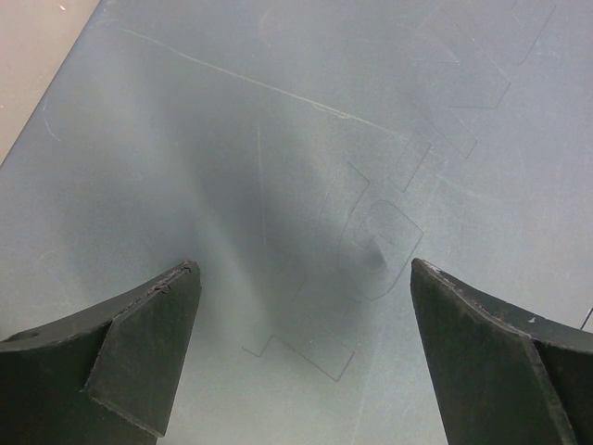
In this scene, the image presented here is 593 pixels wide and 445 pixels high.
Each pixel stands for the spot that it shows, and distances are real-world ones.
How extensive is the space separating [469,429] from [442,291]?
0.125 feet

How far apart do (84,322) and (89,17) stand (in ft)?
0.392

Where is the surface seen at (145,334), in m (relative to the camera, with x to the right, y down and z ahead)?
(-0.044, 0.031, 0.101)

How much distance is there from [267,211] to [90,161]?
7.3 centimetres

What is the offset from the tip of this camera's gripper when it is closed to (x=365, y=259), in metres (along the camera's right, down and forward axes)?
(0.028, -0.003, 0.015)

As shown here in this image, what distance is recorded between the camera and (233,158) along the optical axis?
0.496 feet

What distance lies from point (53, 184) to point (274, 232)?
89 mm

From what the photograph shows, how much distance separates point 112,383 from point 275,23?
14.1cm

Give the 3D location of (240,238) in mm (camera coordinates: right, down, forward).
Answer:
(-26, 7, 154)

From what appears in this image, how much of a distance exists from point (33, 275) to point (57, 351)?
0.097 metres

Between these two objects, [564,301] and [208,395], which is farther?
[564,301]

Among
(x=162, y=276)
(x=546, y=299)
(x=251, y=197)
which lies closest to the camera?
(x=162, y=276)

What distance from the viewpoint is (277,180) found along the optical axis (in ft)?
0.508

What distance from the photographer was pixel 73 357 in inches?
2.78

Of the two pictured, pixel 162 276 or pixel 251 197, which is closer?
pixel 162 276

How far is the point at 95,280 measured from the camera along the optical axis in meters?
0.146

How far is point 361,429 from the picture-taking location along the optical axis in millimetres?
171

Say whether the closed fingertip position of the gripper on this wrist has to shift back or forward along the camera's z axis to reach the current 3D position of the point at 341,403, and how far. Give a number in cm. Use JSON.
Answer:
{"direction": "forward", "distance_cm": 1.9}

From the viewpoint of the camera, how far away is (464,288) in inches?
4.31

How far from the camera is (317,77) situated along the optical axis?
154mm

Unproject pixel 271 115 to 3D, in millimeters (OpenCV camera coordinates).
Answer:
(-13, -45, 152)

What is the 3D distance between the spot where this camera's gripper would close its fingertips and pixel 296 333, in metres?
0.033

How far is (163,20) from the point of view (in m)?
0.142

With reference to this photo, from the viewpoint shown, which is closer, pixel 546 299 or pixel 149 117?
pixel 149 117

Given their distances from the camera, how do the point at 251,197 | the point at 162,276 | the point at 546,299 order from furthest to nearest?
the point at 546,299 → the point at 251,197 → the point at 162,276

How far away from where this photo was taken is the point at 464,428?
98 mm

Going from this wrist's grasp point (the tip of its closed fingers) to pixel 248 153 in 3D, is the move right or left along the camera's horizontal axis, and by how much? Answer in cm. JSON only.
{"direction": "left", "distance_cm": 2.3}
